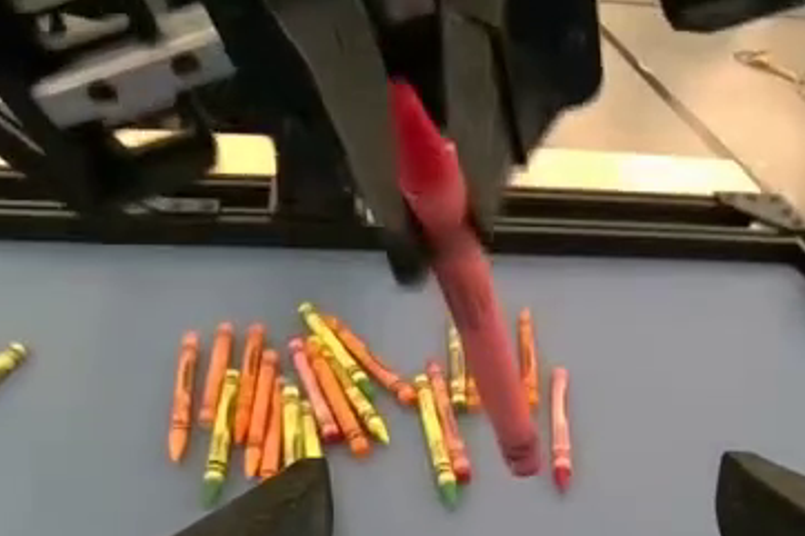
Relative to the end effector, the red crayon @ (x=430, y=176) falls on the left.
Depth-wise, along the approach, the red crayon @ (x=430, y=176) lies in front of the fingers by 0.4 inches.
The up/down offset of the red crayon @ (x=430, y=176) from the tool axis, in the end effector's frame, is 1.8 inches up.
